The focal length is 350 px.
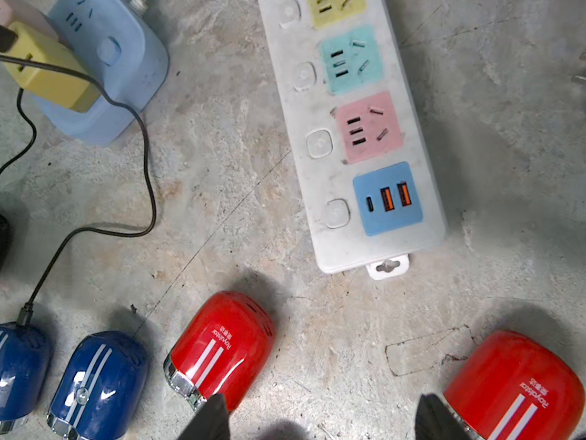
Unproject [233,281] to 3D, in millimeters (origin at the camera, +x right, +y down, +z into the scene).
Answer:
(-41, 41, 259)

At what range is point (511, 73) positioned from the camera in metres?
0.22

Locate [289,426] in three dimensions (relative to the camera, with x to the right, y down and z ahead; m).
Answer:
(-0.001, 0.130, 0.242)

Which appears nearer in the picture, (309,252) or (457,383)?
(457,383)

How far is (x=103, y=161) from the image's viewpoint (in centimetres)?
29.6

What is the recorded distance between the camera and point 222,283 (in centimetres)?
26.1

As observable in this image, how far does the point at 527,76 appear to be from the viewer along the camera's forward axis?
0.21 meters

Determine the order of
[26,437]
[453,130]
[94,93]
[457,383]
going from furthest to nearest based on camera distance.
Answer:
1. [26,437]
2. [94,93]
3. [453,130]
4. [457,383]

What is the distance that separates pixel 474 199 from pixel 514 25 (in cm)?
10.9

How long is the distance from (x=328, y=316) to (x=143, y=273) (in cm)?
14.6

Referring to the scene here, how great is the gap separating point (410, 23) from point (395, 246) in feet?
0.48

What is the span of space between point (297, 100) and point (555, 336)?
0.668ft

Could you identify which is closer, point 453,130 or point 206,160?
point 453,130

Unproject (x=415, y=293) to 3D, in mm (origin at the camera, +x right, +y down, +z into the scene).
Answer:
(79, 44, 223)

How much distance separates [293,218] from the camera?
0.25 metres

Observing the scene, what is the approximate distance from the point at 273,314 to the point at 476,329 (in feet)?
0.43

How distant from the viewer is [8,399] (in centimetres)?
28.4

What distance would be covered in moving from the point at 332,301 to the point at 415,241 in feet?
0.23

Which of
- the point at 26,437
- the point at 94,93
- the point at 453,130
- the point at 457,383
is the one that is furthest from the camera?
the point at 26,437

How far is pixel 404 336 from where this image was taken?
0.731ft

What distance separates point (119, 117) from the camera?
27.8cm

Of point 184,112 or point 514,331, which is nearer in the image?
point 514,331

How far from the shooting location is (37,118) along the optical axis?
1.058ft
